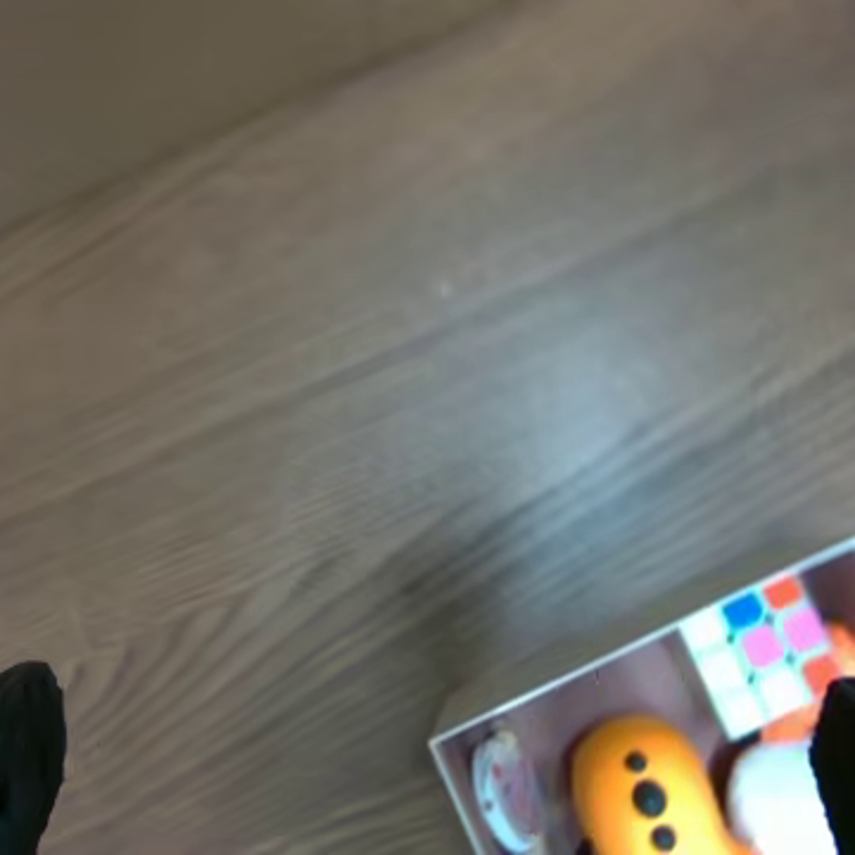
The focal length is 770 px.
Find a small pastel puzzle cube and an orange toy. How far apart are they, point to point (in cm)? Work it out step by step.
Small pastel puzzle cube: pixel (756, 637), depth ≈ 32.9 cm
Orange toy: pixel (644, 799), depth ≈ 31.4 cm
Offset in the image plane ≈ 8.1 cm
Depth offset = 32.9 - 31.4 = 1.5 cm
Distance = √(offset in the image plane² + depth offset²) = √(8.1² + 1.5²) = 8.2 cm
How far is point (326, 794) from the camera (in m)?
0.390
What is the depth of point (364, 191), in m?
0.436
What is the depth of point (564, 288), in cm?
41.9
